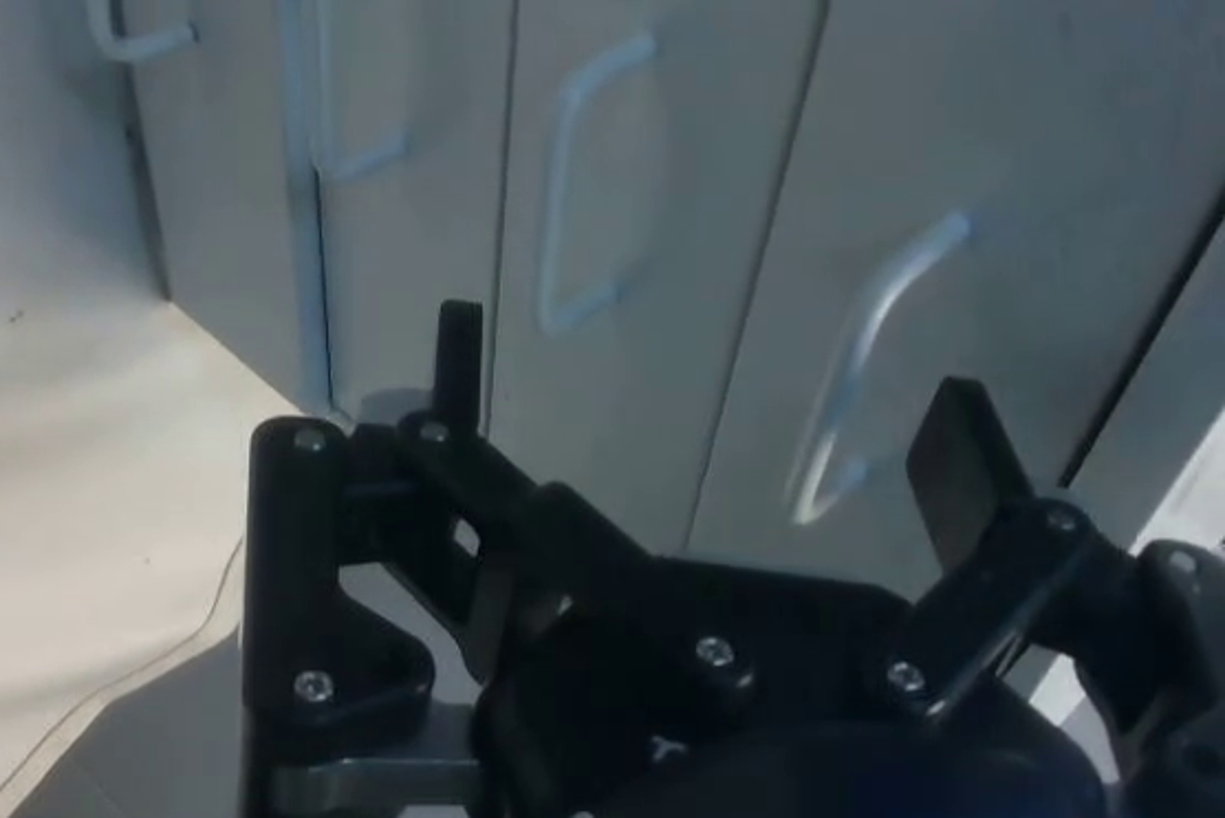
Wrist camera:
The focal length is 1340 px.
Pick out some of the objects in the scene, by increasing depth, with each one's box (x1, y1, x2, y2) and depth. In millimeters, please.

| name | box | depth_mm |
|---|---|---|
| gray drawer cabinet | [690, 0, 1225, 591] | 237 |
| gray drawer cabinet | [491, 0, 820, 549] | 291 |
| gray drawer cabinet | [302, 0, 513, 419] | 345 |
| gray drawer cabinet | [88, 0, 330, 410] | 424 |

